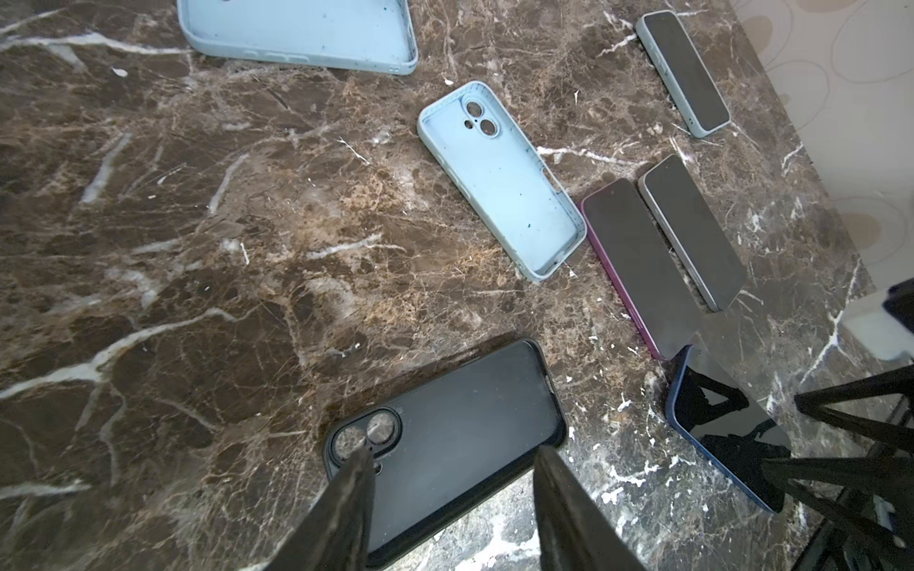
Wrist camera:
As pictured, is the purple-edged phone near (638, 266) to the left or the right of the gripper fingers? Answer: right
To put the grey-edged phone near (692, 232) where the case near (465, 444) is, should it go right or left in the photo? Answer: left
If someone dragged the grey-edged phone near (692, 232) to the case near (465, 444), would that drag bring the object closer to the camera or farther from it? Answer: closer
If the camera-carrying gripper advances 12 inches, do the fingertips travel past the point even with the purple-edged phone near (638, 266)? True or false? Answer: true
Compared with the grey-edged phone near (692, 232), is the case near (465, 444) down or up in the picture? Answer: down
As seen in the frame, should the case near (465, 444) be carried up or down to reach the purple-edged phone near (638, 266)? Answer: up
